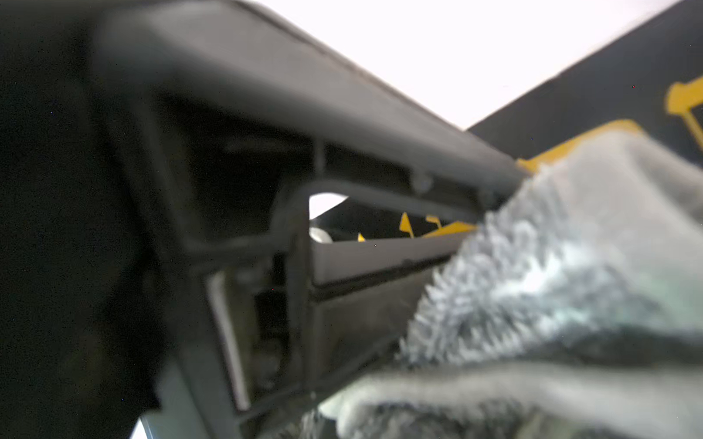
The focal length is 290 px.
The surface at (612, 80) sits 9 cm from the camera.
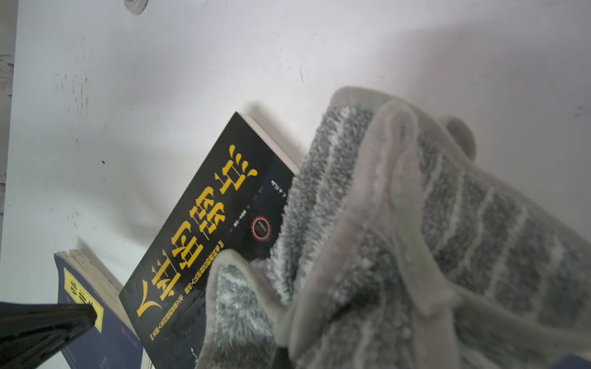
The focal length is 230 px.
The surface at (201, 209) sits 19 cm from the camera.
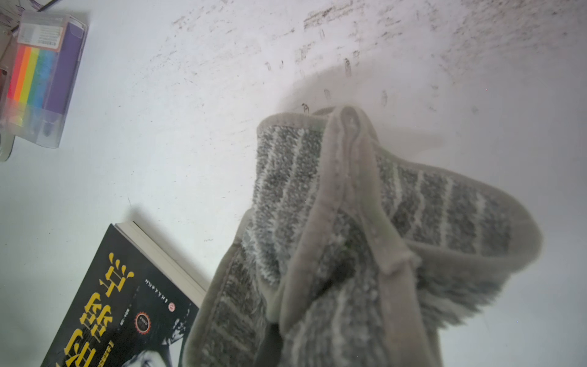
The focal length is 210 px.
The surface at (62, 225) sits 23 cm from the camera.
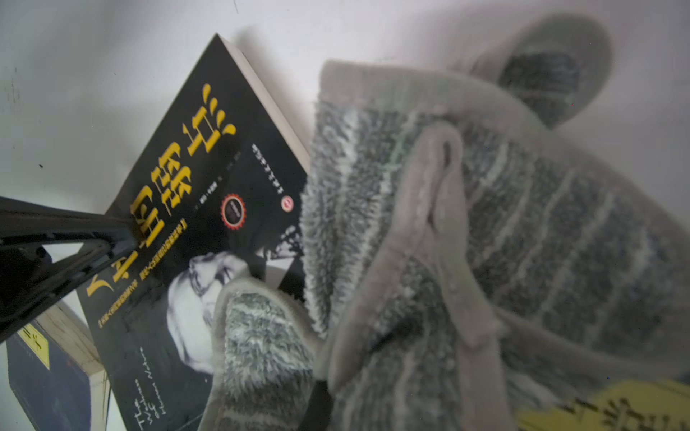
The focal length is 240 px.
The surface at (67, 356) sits 21 cm from the camera.
